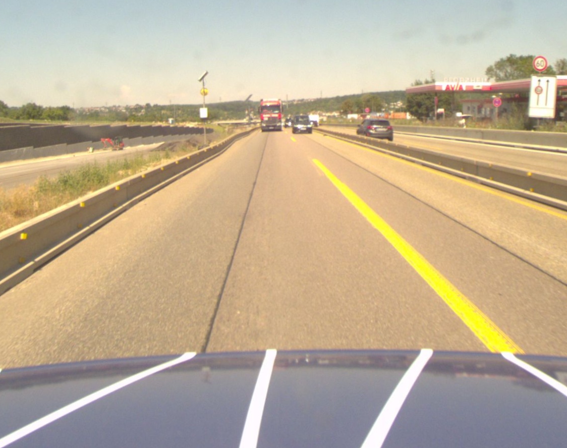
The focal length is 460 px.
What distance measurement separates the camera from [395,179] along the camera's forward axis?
11.7 metres

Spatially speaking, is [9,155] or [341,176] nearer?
[341,176]

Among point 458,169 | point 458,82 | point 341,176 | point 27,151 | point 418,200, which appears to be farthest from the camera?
point 27,151

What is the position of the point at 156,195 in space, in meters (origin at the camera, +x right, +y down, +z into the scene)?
(-2.82, -0.63, 10.19)

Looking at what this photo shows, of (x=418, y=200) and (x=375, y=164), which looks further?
(x=375, y=164)

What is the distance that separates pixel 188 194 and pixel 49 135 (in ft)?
219

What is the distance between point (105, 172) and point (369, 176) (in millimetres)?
10318

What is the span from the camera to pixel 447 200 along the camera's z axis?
8.91 metres

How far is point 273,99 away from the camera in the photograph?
55.2 meters

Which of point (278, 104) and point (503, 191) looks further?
point (278, 104)

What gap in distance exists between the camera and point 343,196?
30.8 feet

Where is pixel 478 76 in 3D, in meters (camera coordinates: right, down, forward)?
(22.08, -16.41, 50.26)

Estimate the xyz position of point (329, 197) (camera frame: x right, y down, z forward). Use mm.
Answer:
(901, -541, 9292)

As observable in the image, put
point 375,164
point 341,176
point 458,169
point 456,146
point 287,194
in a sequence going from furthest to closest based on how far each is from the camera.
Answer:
1. point 456,146
2. point 375,164
3. point 341,176
4. point 458,169
5. point 287,194

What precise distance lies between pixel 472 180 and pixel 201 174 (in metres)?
7.67

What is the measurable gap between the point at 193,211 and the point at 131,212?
1116 millimetres

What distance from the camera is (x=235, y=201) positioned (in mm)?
9299

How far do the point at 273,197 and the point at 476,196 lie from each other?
402cm

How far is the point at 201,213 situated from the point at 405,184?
4.99 metres

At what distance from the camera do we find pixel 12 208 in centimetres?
1142

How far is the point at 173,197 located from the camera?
401 inches

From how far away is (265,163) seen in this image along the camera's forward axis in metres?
16.3

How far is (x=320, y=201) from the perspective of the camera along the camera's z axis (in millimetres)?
8941
